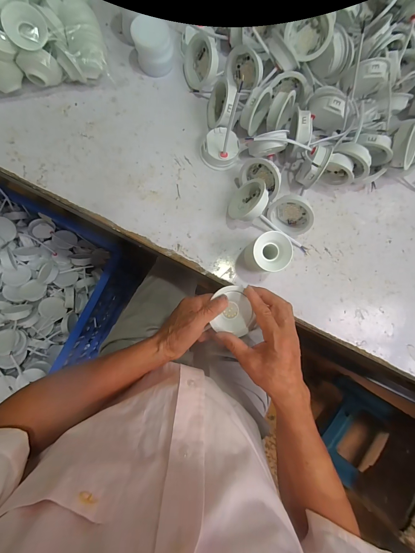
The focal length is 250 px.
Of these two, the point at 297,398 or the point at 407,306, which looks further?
the point at 407,306

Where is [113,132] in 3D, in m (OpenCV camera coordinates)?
(-0.163, -0.249, 0.437)

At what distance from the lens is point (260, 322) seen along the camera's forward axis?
12.62 inches

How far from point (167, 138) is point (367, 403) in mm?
1104

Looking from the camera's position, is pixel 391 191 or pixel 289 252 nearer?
pixel 289 252

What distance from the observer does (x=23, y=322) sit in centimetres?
71.2

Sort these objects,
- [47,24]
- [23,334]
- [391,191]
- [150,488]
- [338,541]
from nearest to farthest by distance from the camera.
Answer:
[150,488], [338,541], [47,24], [391,191], [23,334]

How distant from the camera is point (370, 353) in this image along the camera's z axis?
0.428 metres

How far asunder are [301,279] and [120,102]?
44.3 centimetres

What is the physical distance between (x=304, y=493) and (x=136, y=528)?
0.780ft

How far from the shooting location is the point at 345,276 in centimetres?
44.3

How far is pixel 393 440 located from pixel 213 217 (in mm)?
897

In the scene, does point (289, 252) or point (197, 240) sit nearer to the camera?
point (289, 252)

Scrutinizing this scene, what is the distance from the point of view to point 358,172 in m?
0.423

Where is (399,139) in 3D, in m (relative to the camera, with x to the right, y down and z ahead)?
(0.295, -0.211, 0.389)

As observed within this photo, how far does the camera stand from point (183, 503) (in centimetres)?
19.4

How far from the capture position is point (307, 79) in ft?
1.365

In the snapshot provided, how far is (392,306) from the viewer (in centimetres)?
44.3

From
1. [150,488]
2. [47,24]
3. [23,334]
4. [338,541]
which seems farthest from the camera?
[23,334]

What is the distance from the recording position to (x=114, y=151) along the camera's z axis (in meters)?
0.434

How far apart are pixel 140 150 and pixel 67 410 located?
40.3 centimetres

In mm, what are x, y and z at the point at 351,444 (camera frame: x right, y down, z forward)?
(651, 756, 1141)

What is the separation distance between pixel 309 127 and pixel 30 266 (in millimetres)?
833
